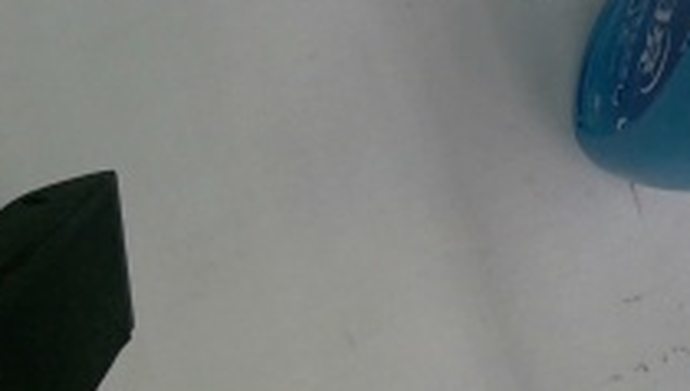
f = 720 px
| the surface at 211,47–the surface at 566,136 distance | 143 millimeters |
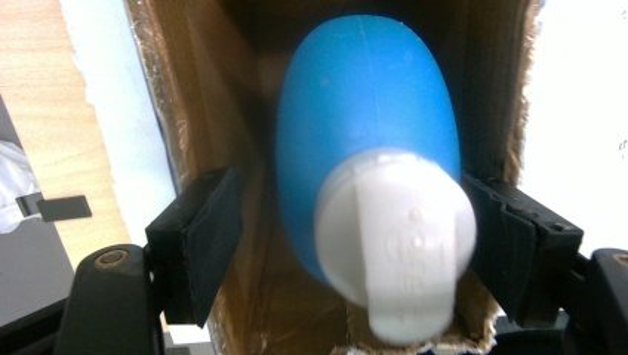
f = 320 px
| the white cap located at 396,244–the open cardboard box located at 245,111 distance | 128 millimeters |
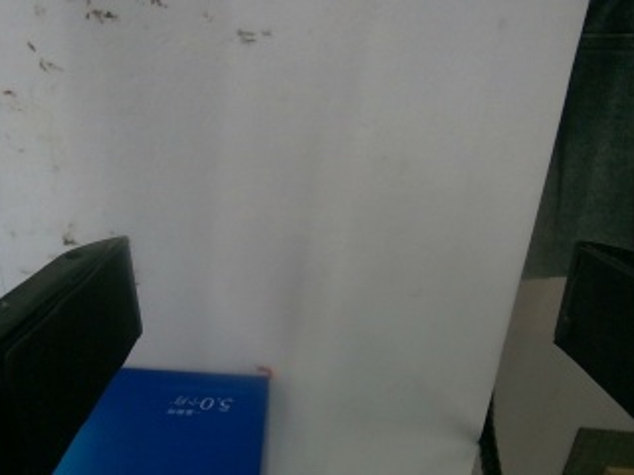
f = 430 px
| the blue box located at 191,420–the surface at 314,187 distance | 139 millimeters |
